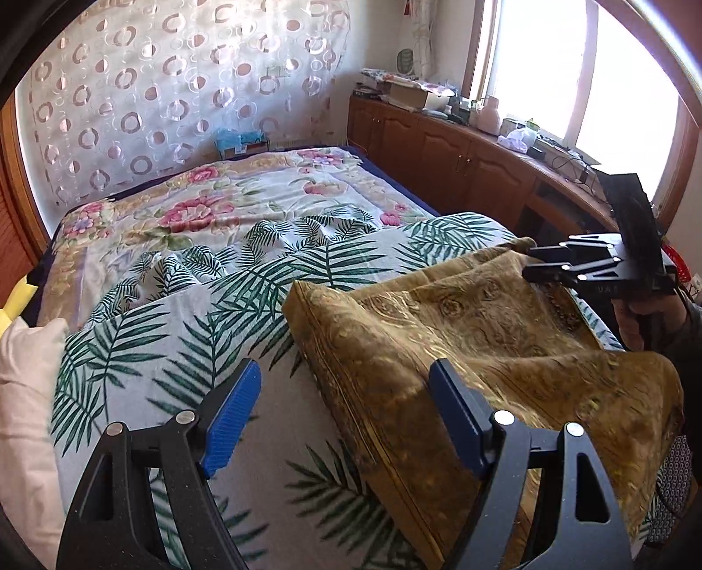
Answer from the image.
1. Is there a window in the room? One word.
Yes
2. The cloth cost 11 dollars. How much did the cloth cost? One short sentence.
The cloth cost 11 dollars.
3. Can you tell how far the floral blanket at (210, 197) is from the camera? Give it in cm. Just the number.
84.1
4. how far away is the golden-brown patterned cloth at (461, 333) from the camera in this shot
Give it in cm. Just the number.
18.3
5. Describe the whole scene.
A bedroom is seen from a gripper-mounted camera, with a bed covered in leaf-print and floral fabrics. A golden-brown patterned cloth is being held up on the right by another black gripper in someone's hand. Behind the bed are a wall with a circle pattern, a long wooden cabinet with items on top, and a bright window.
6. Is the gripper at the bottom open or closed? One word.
Open
